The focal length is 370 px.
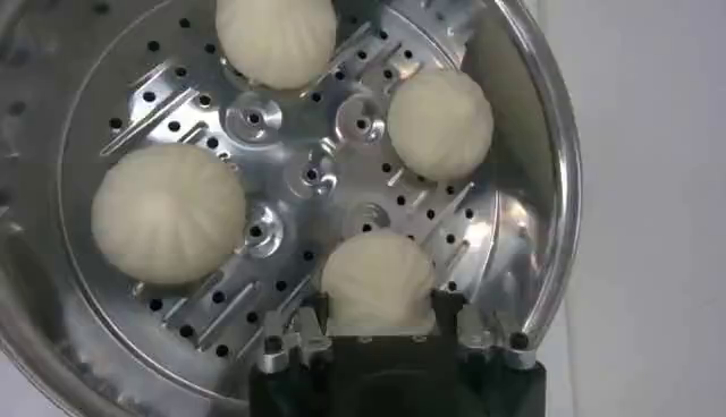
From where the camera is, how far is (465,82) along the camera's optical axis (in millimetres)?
232

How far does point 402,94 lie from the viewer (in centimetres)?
23.9

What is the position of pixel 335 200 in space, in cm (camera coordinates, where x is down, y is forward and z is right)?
(-0.9, 24.1, -2.0)

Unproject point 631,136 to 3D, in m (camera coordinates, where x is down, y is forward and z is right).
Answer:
(-0.099, 0.469, 0.341)

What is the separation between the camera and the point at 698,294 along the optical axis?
18.43 inches

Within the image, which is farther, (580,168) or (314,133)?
(314,133)

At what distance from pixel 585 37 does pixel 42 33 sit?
54.4 centimetres

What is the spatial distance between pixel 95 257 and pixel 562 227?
10.15 inches

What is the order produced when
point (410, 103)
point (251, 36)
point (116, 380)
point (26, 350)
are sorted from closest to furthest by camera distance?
point (26, 350)
point (116, 380)
point (251, 36)
point (410, 103)

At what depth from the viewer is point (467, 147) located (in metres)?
0.230

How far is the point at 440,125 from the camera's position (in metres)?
0.224

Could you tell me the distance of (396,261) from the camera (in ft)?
0.641

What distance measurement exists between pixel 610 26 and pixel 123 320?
622mm

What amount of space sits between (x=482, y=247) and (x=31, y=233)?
257mm

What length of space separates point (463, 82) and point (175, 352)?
23.2 centimetres

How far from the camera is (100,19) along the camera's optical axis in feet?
0.683

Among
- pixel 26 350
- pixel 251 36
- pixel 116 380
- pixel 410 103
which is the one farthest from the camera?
pixel 410 103

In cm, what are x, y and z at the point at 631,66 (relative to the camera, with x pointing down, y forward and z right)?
(-19.6, 48.6, 35.4)

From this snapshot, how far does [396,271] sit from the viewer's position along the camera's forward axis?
0.192 metres

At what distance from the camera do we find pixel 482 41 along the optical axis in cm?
24.2

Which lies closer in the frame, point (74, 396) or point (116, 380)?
point (74, 396)

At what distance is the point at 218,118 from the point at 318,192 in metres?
0.078
